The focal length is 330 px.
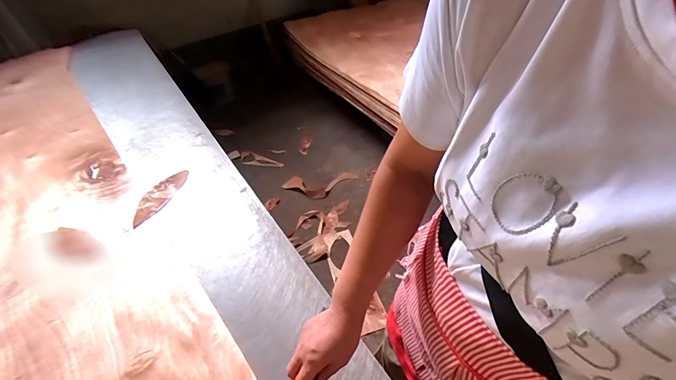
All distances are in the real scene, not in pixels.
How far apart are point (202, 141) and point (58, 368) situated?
26.45 inches

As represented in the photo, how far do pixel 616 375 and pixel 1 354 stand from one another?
80.5 centimetres

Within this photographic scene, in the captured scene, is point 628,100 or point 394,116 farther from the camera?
point 394,116

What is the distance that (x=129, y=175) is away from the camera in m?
0.919

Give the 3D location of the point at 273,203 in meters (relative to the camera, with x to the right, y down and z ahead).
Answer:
(-0.362, 0.074, 1.879)

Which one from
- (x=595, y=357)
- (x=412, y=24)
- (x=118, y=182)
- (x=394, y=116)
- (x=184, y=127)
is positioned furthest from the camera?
(x=412, y=24)

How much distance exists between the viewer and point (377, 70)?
1.780m

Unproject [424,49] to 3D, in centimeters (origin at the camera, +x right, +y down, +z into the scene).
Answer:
(7.5, -12.1, 28.9)

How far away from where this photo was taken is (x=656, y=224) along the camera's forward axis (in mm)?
161

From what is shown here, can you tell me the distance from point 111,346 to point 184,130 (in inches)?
28.90

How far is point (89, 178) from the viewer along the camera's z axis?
917mm

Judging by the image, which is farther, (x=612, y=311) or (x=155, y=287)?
(x=155, y=287)

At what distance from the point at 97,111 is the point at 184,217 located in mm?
868

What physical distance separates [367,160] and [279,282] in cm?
156.1

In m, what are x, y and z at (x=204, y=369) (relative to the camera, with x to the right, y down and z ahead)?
(-0.201, 0.270, 0.502)

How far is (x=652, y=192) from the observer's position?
0.167m

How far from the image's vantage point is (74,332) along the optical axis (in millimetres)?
562

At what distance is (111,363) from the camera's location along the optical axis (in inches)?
20.42

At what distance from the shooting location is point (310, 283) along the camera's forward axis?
2.052 ft

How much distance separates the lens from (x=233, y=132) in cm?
275.3

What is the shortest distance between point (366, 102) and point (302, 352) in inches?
57.64

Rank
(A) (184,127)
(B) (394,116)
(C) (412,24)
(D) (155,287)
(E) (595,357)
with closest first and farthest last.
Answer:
(E) (595,357), (D) (155,287), (A) (184,127), (B) (394,116), (C) (412,24)

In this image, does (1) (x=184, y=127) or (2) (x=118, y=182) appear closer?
(2) (x=118, y=182)
